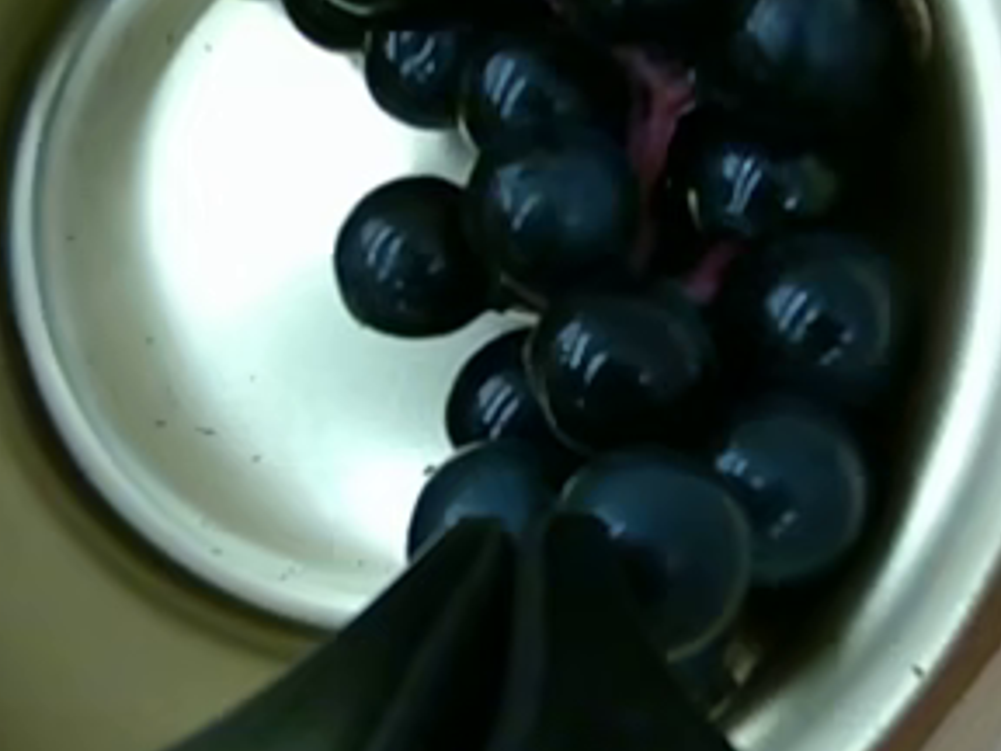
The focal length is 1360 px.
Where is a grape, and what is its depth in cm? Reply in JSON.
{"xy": [679, 530], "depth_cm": 12.8}
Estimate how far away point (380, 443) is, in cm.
21.0
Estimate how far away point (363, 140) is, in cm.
21.2
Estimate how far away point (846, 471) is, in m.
0.141
